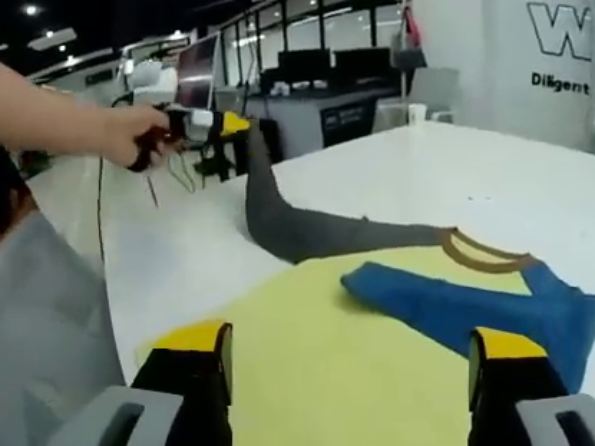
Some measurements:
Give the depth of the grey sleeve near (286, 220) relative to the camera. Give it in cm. 51.1 cm
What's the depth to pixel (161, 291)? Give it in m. 0.385 m
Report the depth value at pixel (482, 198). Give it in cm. 48.8 cm
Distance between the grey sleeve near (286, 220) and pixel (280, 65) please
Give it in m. 2.655 m
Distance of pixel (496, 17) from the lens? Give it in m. 1.711 m
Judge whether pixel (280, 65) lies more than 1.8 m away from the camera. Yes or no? yes
